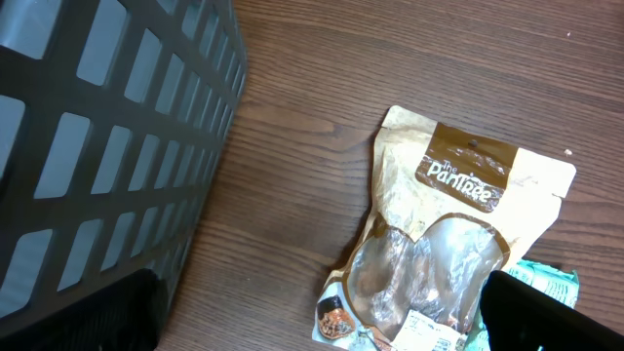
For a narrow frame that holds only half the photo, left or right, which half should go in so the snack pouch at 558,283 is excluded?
left
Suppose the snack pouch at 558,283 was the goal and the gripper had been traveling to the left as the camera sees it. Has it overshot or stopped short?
overshot
